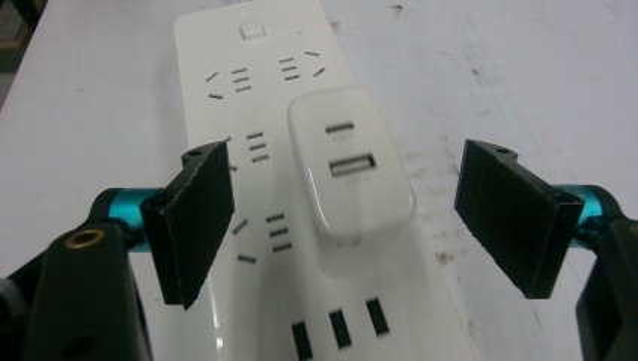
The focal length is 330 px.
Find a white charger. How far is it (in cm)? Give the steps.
Pixel: (348, 161)
Edge pixels: (305, 176), (394, 149)
Size in the image = √((394 − 305)² + (176 − 149)²) = 93 px
Real size ≈ 2.5 cm
Distance from the camera = focal length × real size ÷ size in the image = 330 × 2.5 ÷ 93 = 8.9 cm
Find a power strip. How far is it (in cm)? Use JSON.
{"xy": [310, 304], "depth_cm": 11.8}
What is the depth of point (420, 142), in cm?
18.4
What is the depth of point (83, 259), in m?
0.06
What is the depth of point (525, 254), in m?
0.08
